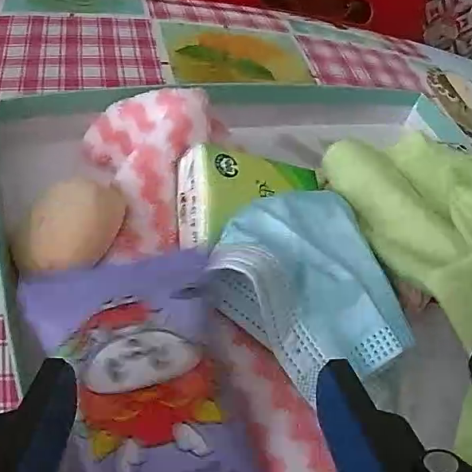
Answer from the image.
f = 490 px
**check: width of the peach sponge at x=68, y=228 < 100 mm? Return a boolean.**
true

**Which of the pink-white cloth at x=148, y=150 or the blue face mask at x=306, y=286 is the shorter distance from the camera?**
the blue face mask

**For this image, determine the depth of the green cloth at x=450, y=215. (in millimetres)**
187 mm

